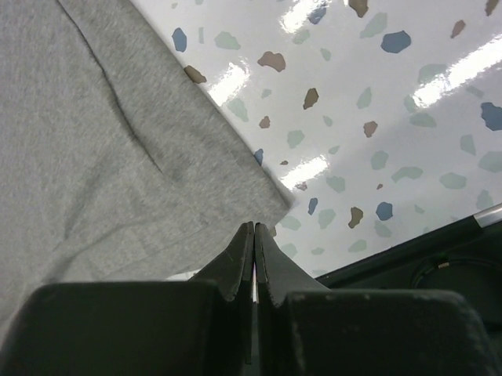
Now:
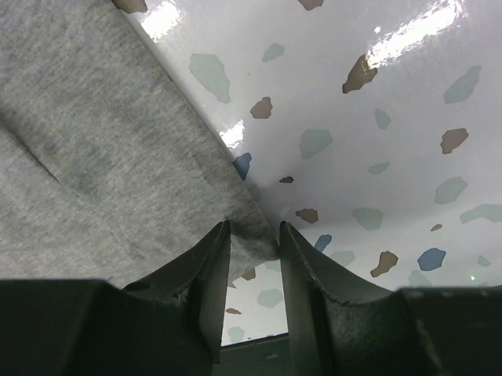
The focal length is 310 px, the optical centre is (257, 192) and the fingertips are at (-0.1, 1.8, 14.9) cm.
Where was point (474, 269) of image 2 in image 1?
[415, 217]
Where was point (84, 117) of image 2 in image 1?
[177, 136]
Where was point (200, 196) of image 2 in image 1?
[237, 177]
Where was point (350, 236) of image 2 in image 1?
[328, 198]
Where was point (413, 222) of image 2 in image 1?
[364, 184]
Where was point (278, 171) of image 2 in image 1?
[278, 158]
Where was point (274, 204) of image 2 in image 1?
[280, 178]
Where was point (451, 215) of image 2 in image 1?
[386, 177]
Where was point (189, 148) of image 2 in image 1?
[229, 147]
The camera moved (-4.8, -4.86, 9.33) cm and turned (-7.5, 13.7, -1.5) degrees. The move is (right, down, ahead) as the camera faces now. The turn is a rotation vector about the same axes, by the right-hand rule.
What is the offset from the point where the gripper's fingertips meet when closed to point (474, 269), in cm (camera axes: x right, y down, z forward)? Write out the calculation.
Match in image 1: (415, 217)
Lens distortion: small
Without the rotation = (415, 217) rotated by (7.5, -13.7, 1.5) degrees = (330, 179)
Shift in x = 330 - 474 = -144 px
Pixels from centre = 330 - 257 = 73 px
Depth = (focal length * move right - pixels from centre * move ahead) / shift = (310 * (-4.8) - 73 * 9.33) / (-144) = (-1488 - 681.09) / (-144) = -2169.09 / (-144) = 15.1 cm
Right of the camera ~ 10.8 cm
Down from the camera ~ 3.8 cm
Offset = (right, down, depth) - fingertips = (10.8, 3.8, 15.1) - (-0.1, 1.8, 14.9) = (10.9, 2.0, 0.2) cm
Between the fingers? no
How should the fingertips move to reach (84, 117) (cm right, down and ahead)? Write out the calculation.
Match in image 1: (177, 136)
Lens distortion: small
Without the rotation = (177, 136) rotated by (7.5, -13.7, 1.5) degrees = (89, 81)
Shift in y = 81 - 117 = -36 px
Pixels from centre = 81 - 192 = -111 px
Depth = (focal length * move down - pixels from centre * move ahead) / shift = (310 * (-4.86) - (-111) * 9.33) / (-36) = (-1506.6 - (-1035.63)) / (-36) = -470.97 / (-36) = 13.1 cm
Right of the camera = (x - centre x) * depth / focal length = (84 - 257) * 13.1 / 310 = -7.3 cm
Down from the camera = (y - centre y) * depth / focal length = (117 - 192) * 13.1 / 310 = -3.2 cm
Offset = (right, down, depth) - fingertips = (-7.3, -3.2, 13.1) - (-0.1, 1.8, 14.9) = (-7.2, -5.0, -1.8) cm
Between the fingers? no
